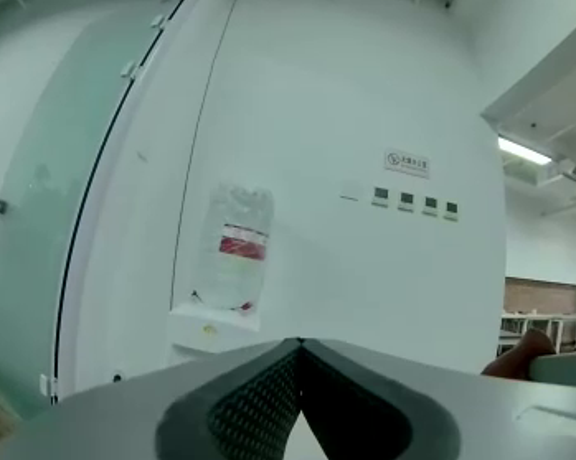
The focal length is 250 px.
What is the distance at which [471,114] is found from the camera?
1225 mm

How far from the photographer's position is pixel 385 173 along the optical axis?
114.2 cm

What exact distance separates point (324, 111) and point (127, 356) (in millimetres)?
1533

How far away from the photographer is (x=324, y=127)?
3.832 feet

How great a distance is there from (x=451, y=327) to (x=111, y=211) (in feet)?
5.339

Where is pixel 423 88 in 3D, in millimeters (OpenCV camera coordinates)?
(802, -844, 1235)

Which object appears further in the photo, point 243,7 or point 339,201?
point 243,7

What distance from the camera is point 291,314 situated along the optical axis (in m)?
1.035

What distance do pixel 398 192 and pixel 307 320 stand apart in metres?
0.736

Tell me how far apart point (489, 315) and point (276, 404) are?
1479 mm

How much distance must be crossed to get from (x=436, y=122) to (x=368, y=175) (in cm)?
56.9

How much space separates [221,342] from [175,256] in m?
0.487

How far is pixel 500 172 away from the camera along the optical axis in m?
1.173

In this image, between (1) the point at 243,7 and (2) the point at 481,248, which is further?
(1) the point at 243,7

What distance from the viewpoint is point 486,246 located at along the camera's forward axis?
3.622ft

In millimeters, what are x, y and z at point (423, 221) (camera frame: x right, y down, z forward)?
(655, -36, 1112)

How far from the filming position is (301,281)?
1.057m

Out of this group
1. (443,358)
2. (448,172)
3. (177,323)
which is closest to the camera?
(177,323)

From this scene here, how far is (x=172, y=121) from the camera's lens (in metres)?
1.145

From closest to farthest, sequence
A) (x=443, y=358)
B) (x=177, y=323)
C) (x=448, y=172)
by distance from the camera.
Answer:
(x=177, y=323) < (x=443, y=358) < (x=448, y=172)

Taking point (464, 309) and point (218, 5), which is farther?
point (218, 5)

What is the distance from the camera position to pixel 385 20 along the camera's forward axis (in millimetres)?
1322

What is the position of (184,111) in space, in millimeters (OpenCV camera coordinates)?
(-540, -608, 1157)
